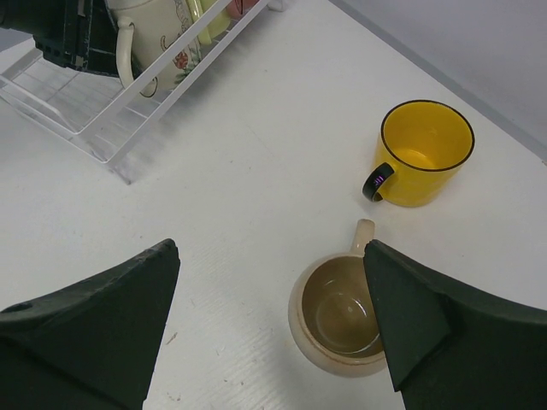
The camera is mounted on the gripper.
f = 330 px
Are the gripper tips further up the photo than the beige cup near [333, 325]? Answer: yes
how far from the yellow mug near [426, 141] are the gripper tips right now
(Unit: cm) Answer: about 30.4cm
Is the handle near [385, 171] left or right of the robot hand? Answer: right
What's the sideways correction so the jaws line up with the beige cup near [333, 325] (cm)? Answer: right: 6.0cm
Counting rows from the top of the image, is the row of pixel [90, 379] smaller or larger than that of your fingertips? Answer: larger
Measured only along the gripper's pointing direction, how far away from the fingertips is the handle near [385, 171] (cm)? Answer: about 15.0cm
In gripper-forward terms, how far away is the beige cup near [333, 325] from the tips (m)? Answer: about 0.038m
